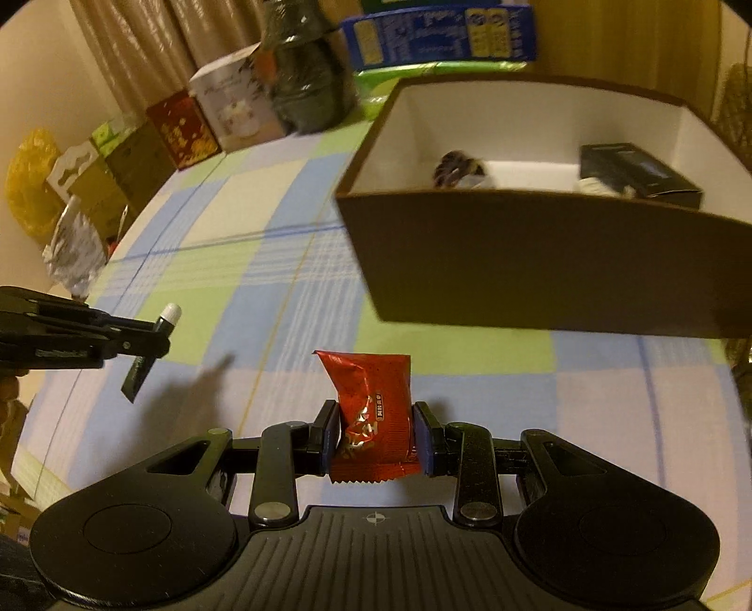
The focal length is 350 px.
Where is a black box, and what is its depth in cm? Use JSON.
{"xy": [635, 174], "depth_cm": 23.2}
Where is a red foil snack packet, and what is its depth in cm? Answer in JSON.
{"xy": [371, 413], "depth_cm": 12.8}
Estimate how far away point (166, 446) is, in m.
0.250
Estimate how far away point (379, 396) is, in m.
0.131
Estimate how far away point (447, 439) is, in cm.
9.8
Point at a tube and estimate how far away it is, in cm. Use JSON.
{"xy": [162, 328], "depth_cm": 23.9}
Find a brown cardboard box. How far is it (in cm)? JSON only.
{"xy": [539, 262], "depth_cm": 18.7}
